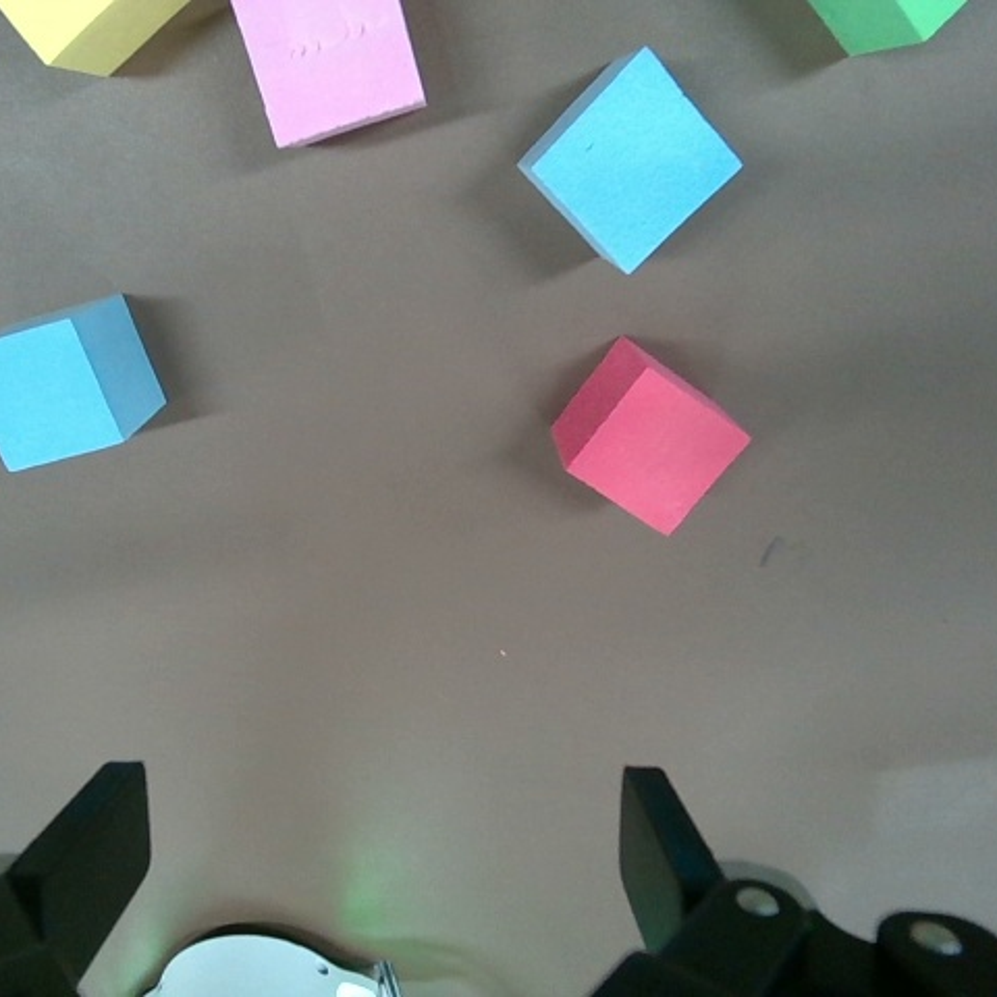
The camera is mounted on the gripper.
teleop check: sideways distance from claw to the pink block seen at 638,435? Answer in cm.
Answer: 10.2cm to the right.
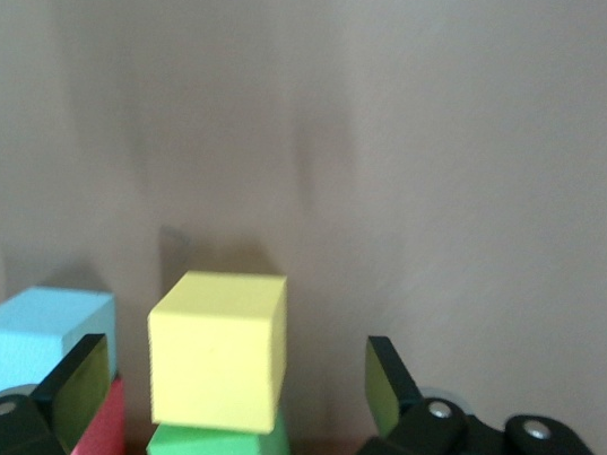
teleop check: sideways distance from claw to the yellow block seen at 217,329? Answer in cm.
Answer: 1.1cm to the left.
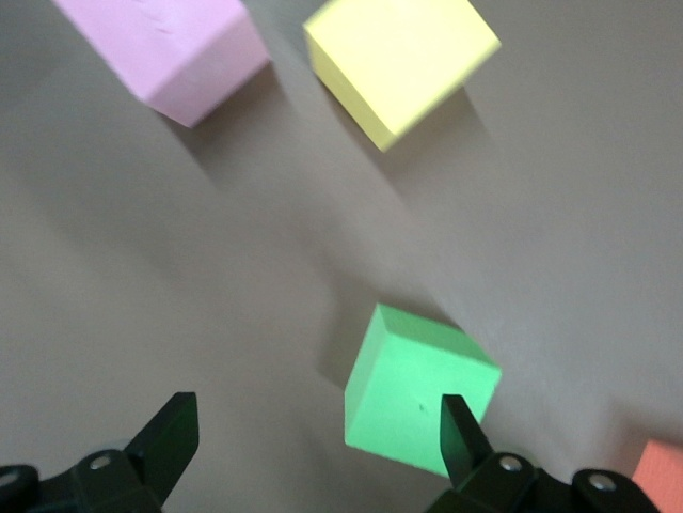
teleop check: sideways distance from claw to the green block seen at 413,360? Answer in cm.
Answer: 4.3cm to the right.
